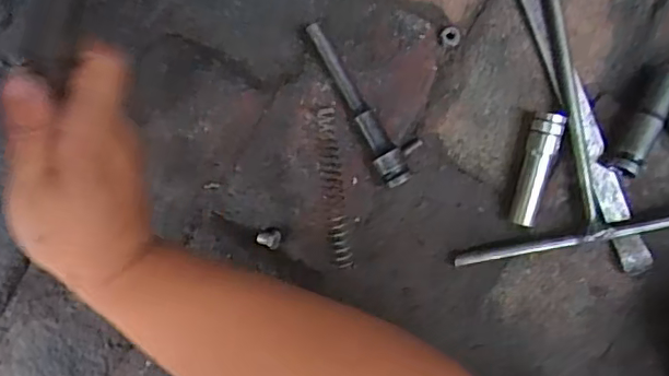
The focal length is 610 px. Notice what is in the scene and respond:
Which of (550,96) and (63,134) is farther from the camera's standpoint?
(550,96)

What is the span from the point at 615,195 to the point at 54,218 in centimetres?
35.9

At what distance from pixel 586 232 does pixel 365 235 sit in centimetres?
15.5

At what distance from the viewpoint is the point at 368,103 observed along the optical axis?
44.2cm

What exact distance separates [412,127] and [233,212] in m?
0.148

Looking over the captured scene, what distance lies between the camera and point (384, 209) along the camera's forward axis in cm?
45.2

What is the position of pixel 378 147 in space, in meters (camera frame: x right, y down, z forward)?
(0.031, -0.029, 0.428)

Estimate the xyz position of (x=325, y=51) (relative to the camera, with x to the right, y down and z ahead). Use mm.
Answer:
(-7, -96, 430)

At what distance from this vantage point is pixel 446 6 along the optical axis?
433mm

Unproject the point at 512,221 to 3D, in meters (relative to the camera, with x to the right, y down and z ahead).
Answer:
(0.126, 0.024, 0.433)

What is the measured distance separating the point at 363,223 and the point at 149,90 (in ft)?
0.614

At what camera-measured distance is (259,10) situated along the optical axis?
0.452m

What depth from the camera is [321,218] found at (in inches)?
17.58

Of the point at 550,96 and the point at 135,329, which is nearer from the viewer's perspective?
the point at 135,329

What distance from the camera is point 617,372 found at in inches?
17.22

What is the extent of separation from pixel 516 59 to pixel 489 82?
0.024 metres

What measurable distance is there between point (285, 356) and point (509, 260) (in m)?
0.210

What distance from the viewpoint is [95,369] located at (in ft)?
1.558

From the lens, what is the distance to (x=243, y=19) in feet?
1.494

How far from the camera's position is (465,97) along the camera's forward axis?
43.9 cm

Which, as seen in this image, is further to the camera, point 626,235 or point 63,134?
point 626,235
